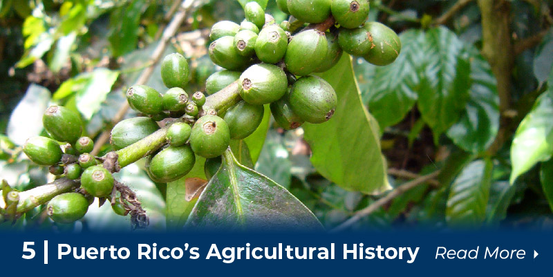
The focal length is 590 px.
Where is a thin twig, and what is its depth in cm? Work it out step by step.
Pixel: (385, 199)
Endpoints: (332, 231), (439, 170)
Apparent size = sqrt((439 - 332)^2 + (231 - 170)^2) = 123 px
True size ≈ 7.7 cm
Distance = focal length * true size / apparent size = 590 * 7.7 / 123 = 36.9 cm
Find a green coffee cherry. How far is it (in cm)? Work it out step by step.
Pixel: (132, 131)
Endpoints: (110, 140), (155, 121)
Apparent size = sqrt((155 - 110)^2 + (140 - 121)^2) = 49 px
True size ≈ 1.4 cm
Distance = focal length * true size / apparent size = 590 * 1.4 / 49 = 16.9 cm
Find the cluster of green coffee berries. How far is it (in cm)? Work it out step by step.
Pixel: (70, 164)
Endpoints: (50, 107), (85, 213)
Apparent size = sqrt((85 - 50)^2 + (213 - 107)^2) = 112 px
True size ≈ 2.9 cm
Distance = focal length * true size / apparent size = 590 * 2.9 / 112 = 15.3 cm
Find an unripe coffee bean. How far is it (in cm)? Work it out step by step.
Pixel: (263, 83)
Endpoints: (240, 89), (287, 79)
Apparent size = sqrt((287 - 240)^2 + (89 - 79)^2) = 48 px
True size ≈ 1.3 cm
Distance = focal length * true size / apparent size = 590 * 1.3 / 48 = 16.0 cm
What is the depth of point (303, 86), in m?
0.173
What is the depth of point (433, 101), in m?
0.319
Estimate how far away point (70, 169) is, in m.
0.154
